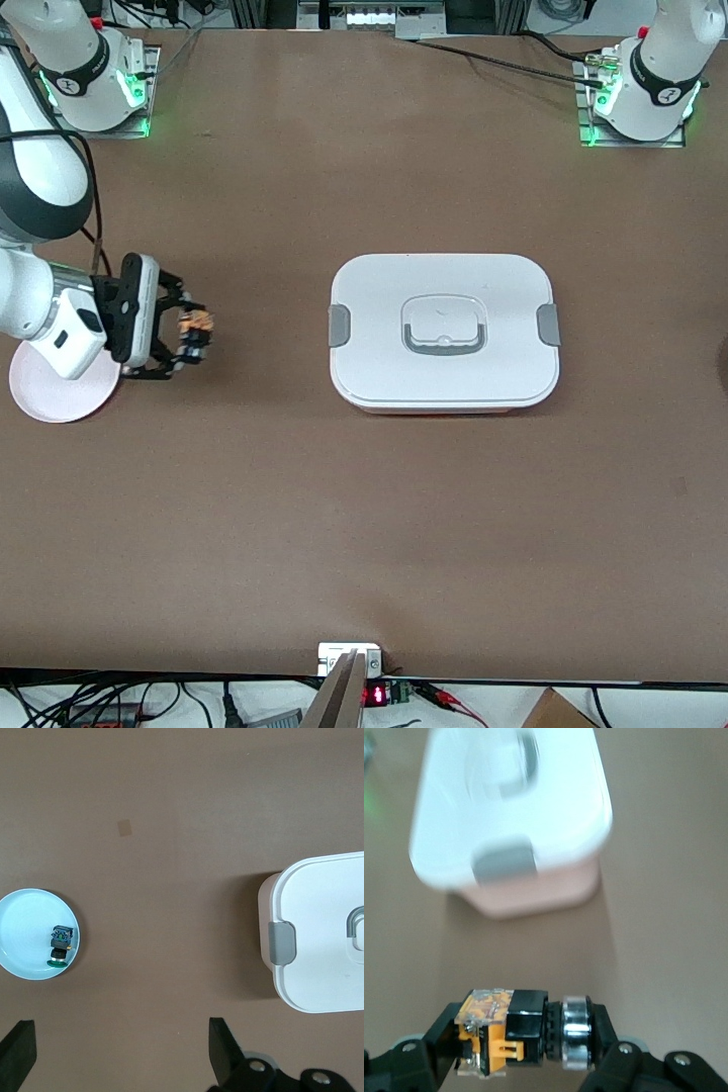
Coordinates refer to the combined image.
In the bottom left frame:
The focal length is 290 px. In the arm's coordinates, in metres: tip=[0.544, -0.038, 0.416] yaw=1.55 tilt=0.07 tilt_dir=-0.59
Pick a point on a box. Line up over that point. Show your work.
Box: pixel (330, 933)
Going straight down, the gripper lands at: (145, 913)
Offset right in the picture ≈ 0.275 m
Offset up in the picture ≈ -0.011 m
Picture right, in the arm's axes = (cos(yaw), sin(yaw)) = (cos(1.55), sin(1.55)) = (0.021, 1.000)
Picture up, in the arm's axes = (-sin(yaw), cos(yaw)) = (-1.000, 0.021)
Move = offset right × picture right + offset up × picture up = 0.275 × (0.021, 1.000) + (-0.011) × (-1.000, 0.021) = (0.017, 0.275) m
New position = tip + move = (0.544, -0.038) + (0.017, 0.275) = (0.561, 0.237) m
Distance to move = √(0.017² + 0.275²) = 0.276 m
Already lined up (within 0.02 m)? 0.276 ≥ 0.02, so no
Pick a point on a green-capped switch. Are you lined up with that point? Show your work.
Green-capped switch: pixel (59, 945)
Going straight down, the gripper lands at: (145, 913)
Offset right in the picture ≈ -0.167 m
Offset up in the picture ≈ -0.055 m
Picture right, in the arm's axes = (cos(yaw), sin(yaw)) = (cos(1.55), sin(1.55)) = (0.021, 1.000)
Picture up, in the arm's axes = (-sin(yaw), cos(yaw)) = (-1.000, 0.021)
Move = offset right × picture right + offset up × picture up = -0.167 × (0.021, 1.000) + (-0.055) × (-1.000, 0.021) = (0.051, -0.168) m
New position = tip + move = (0.544, -0.038) + (0.051, -0.168) = (0.595, -0.206) m
Distance to move = √(0.051² + (-0.168)²) = 0.176 m
Lined up (within 0.02 m)? 0.176 ≥ 0.02, so no
